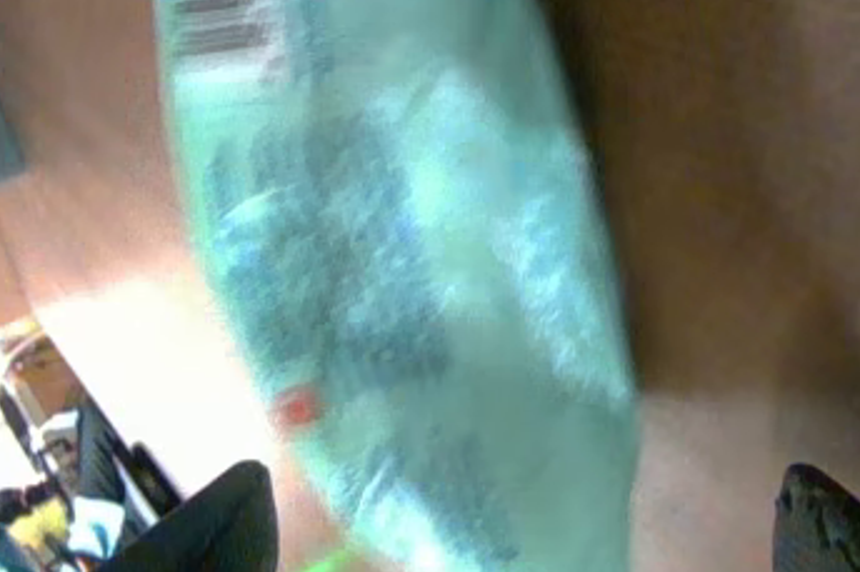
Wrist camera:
range to the teal plastic packet at 401,236 from gripper tips ... 3 centimeters
